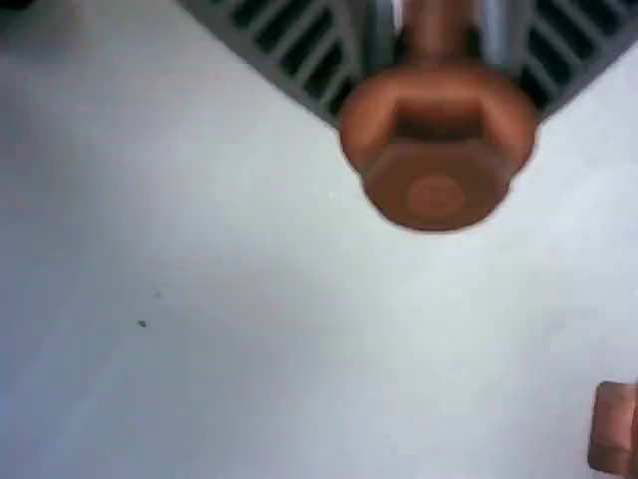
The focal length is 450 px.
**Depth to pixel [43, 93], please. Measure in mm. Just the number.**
172

